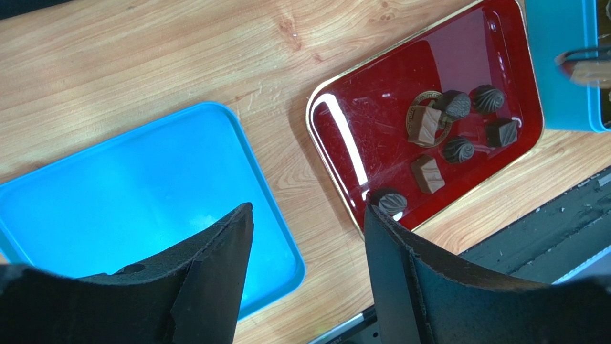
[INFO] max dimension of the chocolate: 4 cm.
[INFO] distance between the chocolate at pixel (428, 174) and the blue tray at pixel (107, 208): 28 cm.
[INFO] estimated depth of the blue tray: 24 cm.
